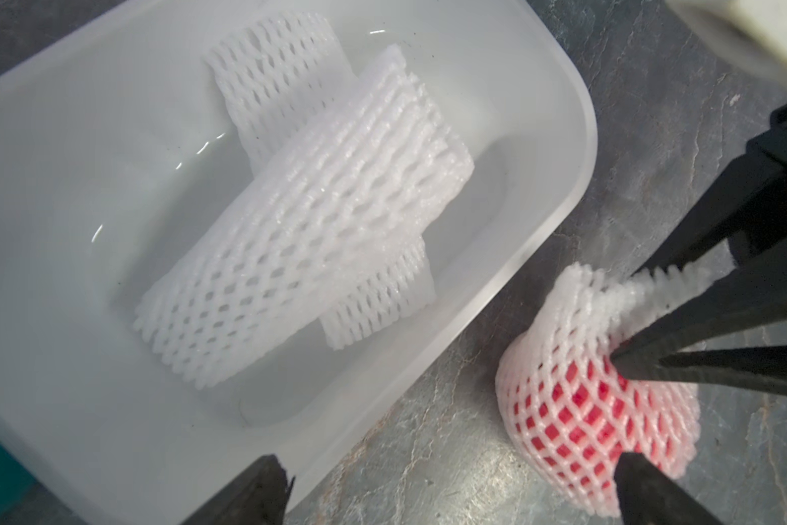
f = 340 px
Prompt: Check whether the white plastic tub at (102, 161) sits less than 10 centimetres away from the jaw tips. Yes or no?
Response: no

